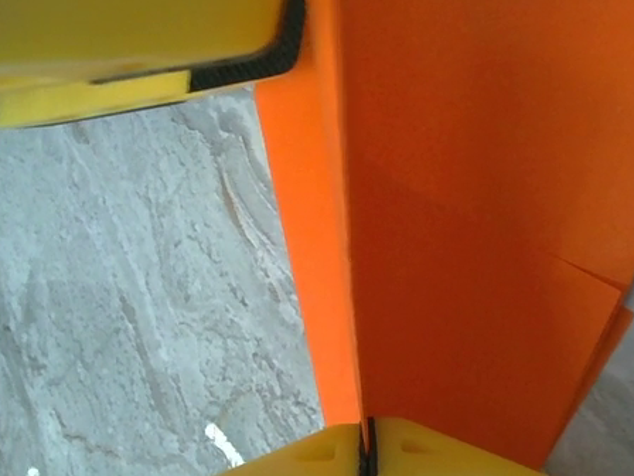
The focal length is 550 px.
Where is the creased bright orange paper sheet located at <532, 54> relative to my fingertips, in my own frame (cm)?
right: 2.7 cm, up: 6.1 cm and forward: 2.5 cm
